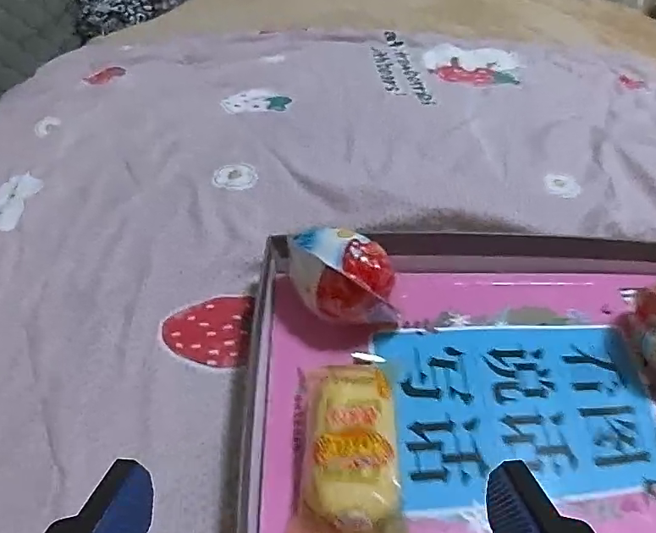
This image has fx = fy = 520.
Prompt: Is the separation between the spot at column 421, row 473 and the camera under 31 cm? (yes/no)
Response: yes

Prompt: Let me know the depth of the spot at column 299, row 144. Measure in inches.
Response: 17.8

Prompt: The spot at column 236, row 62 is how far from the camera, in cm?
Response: 62.4

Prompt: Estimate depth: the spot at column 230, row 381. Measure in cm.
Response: 28.3

